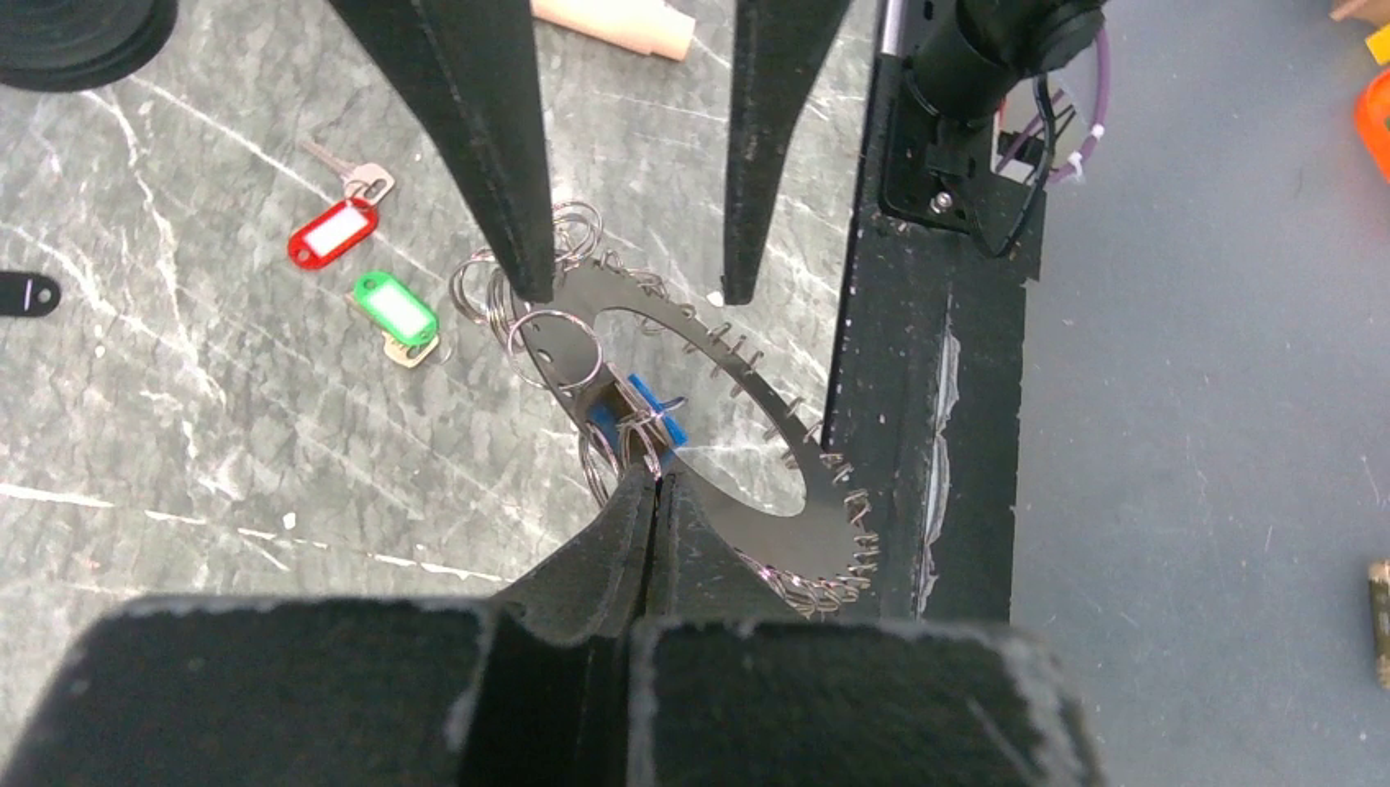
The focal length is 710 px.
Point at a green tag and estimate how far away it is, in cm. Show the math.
Location: (389, 302)
Edge pixels: (363, 276), (429, 342)
Apparent size = √((429 - 363)² + (342 - 276)²) = 93 px
Actual size ≈ 5.0 cm
Distance = focal length · actual size / apparent size = 710 · 5.0 / 93 = 38.2 cm
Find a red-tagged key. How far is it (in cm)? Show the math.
Location: (345, 225)
Edge pixels: (294, 260), (371, 206)
Apparent size = √((371 - 294)² + (260 - 206)²) = 94 px
Actual size ≈ 4.7 cm
Distance = focal length · actual size / apparent size = 710 · 4.7 / 94 = 35.5 cm
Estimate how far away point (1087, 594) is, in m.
0.40
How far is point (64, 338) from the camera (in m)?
0.33
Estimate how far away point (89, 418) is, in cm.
32.7
